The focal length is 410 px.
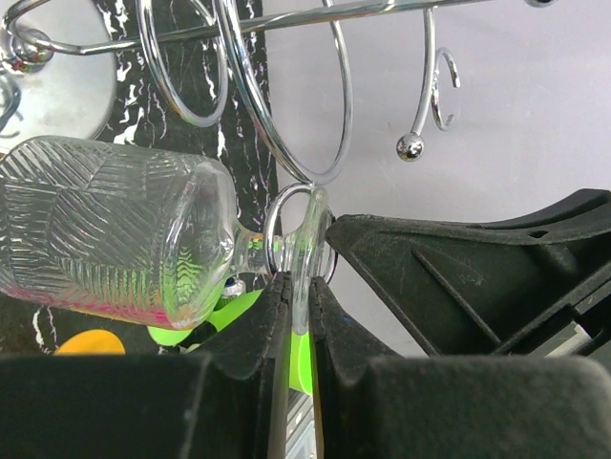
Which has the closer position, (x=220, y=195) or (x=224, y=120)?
(x=220, y=195)

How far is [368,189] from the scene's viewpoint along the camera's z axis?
0.54 meters

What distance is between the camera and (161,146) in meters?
0.39

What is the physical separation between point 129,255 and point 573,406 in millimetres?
125

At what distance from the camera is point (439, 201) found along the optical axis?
1.657 feet

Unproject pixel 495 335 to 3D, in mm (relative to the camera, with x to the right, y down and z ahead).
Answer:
(75, 42, 163)

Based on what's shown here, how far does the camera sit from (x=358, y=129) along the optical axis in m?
0.53

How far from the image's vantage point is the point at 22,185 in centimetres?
13.7

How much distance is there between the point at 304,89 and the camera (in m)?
0.54

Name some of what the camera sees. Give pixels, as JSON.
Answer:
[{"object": "clear patterned wine glass", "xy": [100, 234]}]

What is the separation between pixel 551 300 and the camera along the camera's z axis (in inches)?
6.10

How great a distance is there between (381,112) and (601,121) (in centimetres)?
22.8

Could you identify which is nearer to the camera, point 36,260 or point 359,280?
point 36,260

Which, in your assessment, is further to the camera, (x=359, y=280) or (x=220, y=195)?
(x=359, y=280)

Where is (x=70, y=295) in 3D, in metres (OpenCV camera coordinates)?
(-0.079, 0.022, 0.137)

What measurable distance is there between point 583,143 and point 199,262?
0.44m

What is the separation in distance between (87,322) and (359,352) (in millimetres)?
320

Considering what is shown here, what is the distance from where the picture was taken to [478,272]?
0.17 m
